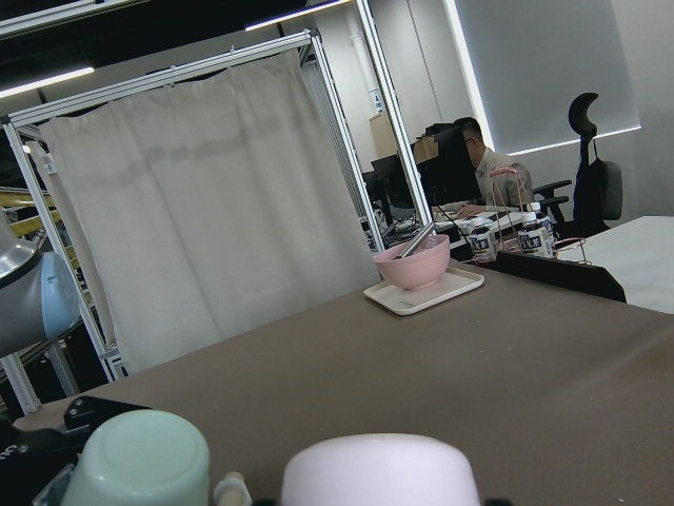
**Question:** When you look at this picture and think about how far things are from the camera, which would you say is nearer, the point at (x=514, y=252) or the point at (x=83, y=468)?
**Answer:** The point at (x=83, y=468).

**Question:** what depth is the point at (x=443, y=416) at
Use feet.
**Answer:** 2.0 ft.

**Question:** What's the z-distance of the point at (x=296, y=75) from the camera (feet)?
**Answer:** 6.4 ft.

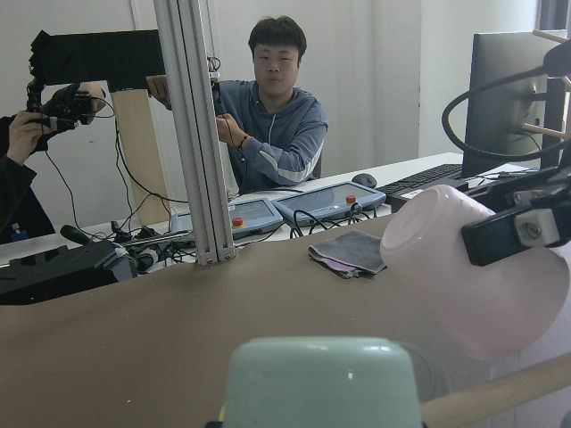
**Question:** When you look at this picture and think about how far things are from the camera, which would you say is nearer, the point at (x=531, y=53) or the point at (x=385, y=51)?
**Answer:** The point at (x=531, y=53).

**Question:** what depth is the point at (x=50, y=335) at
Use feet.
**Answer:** 1.9 ft.

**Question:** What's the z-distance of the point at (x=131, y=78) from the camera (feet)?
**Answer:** 3.8 ft.

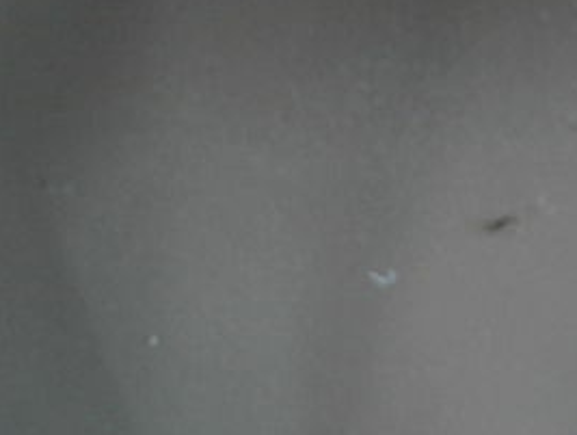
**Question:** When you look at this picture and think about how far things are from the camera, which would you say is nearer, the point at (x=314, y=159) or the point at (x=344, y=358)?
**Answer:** The point at (x=314, y=159).

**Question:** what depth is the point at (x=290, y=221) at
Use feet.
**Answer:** 0.4 ft.

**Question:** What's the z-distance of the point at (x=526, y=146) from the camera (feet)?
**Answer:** 0.4 ft.

